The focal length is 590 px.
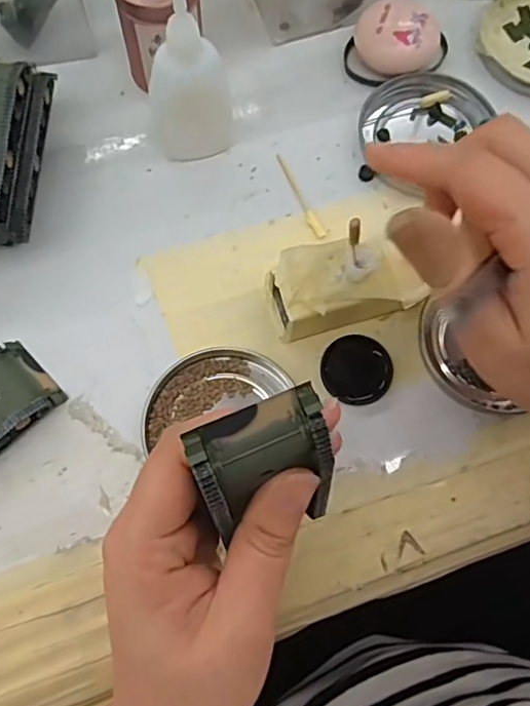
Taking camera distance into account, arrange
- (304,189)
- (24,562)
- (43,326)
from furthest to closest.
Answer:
(304,189) → (43,326) → (24,562)

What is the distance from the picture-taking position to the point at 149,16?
1.002 ft

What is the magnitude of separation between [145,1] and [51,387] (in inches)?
7.97

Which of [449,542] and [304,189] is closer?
[449,542]

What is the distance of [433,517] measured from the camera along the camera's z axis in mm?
283

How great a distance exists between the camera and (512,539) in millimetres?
286

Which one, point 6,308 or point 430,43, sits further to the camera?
point 430,43

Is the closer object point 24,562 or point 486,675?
point 24,562

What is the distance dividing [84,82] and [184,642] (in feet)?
1.047

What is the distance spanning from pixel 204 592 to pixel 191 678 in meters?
0.026

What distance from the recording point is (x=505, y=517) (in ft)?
0.945

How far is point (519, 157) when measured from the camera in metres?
0.213

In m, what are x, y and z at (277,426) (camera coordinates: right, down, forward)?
(0.004, 0.023, 0.179)

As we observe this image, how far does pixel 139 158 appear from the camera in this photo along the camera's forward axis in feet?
1.121

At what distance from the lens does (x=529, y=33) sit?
0.379 metres

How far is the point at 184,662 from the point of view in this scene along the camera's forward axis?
0.183 metres

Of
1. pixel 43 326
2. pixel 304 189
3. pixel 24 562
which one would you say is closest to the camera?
pixel 24 562

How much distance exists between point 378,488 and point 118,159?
23.4cm

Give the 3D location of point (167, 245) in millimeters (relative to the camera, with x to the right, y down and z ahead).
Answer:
(-55, -59, 326)

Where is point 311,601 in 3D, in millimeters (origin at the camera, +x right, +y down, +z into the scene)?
(21, 116, 270)

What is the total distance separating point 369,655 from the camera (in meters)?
0.376

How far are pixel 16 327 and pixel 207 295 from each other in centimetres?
10.2

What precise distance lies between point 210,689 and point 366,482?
0.428ft
